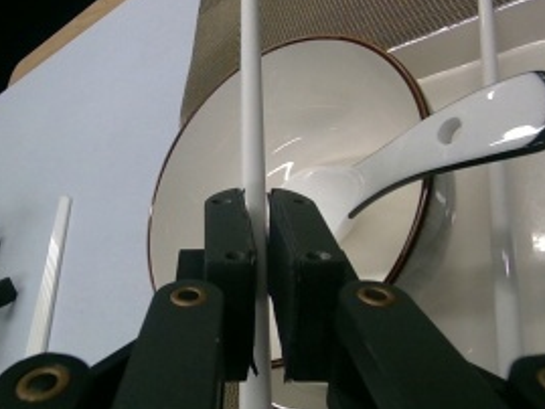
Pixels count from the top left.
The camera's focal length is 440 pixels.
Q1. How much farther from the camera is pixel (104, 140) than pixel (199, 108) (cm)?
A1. The additional distance from the camera to pixel (104, 140), beyond pixel (199, 108), is 18.6 cm.

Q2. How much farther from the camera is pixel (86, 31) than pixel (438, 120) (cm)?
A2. The additional distance from the camera to pixel (86, 31), beyond pixel (438, 120), is 37.5 cm.

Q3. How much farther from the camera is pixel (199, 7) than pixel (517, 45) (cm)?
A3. The additional distance from the camera to pixel (199, 7), beyond pixel (517, 45), is 16.3 cm.

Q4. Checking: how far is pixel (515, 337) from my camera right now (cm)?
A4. In this image, the depth of pixel (515, 337) is roughly 13.5 cm.

